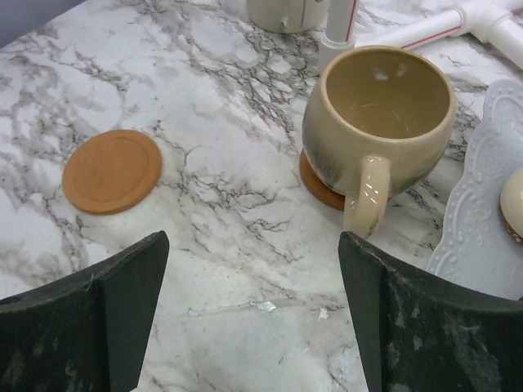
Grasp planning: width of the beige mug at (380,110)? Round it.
About 4 inches.

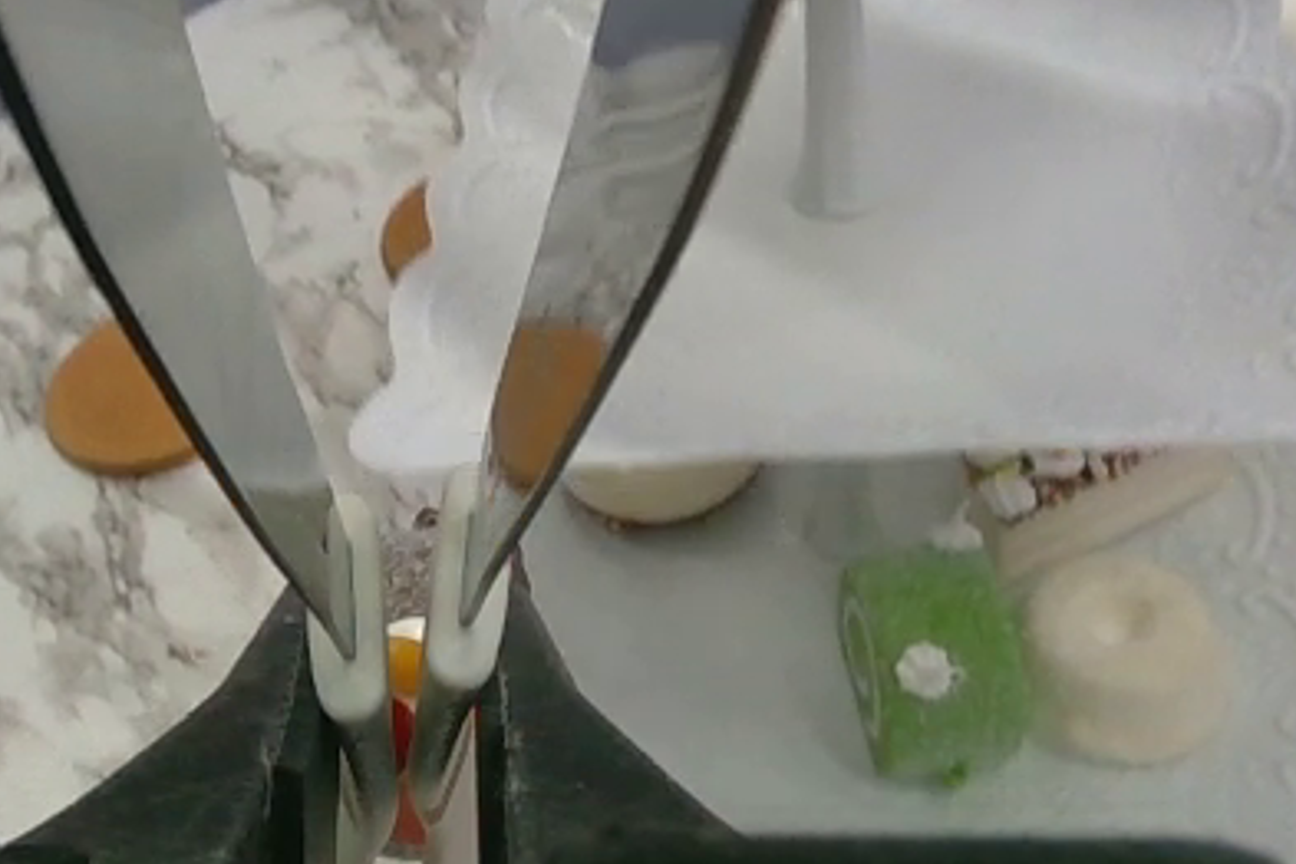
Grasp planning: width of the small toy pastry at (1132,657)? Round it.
About 2 inches.

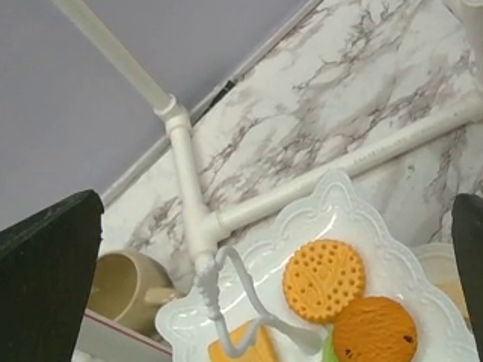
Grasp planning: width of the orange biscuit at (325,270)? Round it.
About 2 inches.

